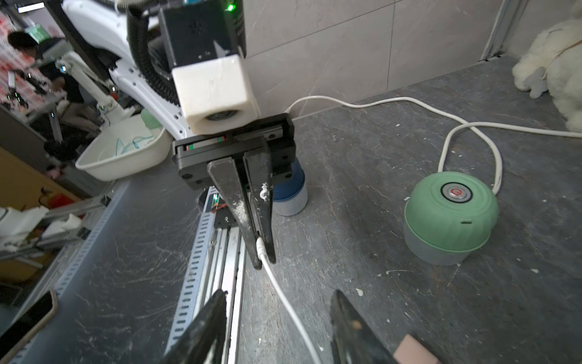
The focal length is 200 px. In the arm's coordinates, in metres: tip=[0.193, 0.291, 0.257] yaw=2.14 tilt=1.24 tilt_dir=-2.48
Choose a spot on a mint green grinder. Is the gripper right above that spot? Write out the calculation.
Mint green grinder: at (451, 210)
Spot straight below the gripper: (330, 359)
Offset right in the picture ≈ 0.162 m
Offset up in the picture ≈ 0.109 m
Picture right, in the arm's axes = (cos(yaw), sin(yaw)) = (cos(2.14), sin(2.14)) = (-0.539, 0.842)
Picture up, in the arm's axes = (-sin(yaw), cos(yaw)) = (-0.842, -0.539)
Move = offset right × picture right + offset up × picture up = 0.162 × (-0.539, 0.842) + 0.109 × (-0.842, -0.539) = (-0.179, 0.078) m
New position = tip + move = (0.193, 0.291) + (-0.179, 0.078) = (0.014, 0.369) m
Distance to move = √((-0.179)² + 0.078²) = 0.195 m
Lined up (within 0.02 m)? 0.195 ≥ 0.02, so no
